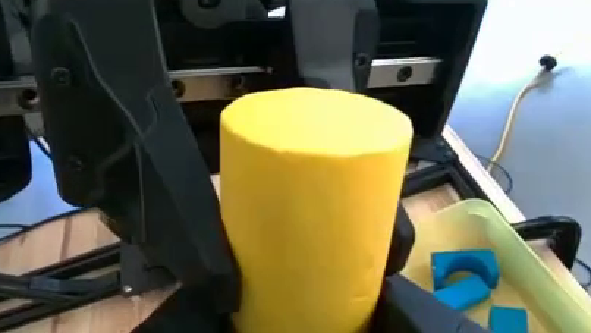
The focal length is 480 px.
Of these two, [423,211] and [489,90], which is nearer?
[423,211]

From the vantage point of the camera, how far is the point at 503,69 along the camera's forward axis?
7.122ft

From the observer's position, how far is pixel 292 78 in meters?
0.12

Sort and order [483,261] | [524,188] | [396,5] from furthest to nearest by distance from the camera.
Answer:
1. [524,188]
2. [483,261]
3. [396,5]

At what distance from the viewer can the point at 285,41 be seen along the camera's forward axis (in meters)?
0.13

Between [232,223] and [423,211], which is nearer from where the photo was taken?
[232,223]

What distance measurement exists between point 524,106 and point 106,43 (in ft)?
6.88

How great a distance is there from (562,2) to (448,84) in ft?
8.77

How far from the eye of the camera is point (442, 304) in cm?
8.3

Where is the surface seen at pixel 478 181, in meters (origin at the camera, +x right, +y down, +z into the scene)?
(0.211, 0.019, 0.579)

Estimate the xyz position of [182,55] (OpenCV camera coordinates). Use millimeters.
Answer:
(-32, -31, 132)

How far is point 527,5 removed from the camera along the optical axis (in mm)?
2481

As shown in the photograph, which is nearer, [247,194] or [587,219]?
[247,194]

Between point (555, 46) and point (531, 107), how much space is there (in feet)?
1.41

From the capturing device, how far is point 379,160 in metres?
0.07

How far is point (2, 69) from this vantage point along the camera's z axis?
117mm

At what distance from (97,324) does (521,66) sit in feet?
6.86

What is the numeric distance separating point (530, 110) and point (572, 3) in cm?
79.8

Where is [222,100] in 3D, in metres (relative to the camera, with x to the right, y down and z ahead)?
(-0.022, -0.019, 0.141)

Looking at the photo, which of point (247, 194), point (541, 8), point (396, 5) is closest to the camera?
point (247, 194)

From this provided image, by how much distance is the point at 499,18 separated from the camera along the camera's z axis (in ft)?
8.05

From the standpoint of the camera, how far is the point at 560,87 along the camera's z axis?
2016 millimetres

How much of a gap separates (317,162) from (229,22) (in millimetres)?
77
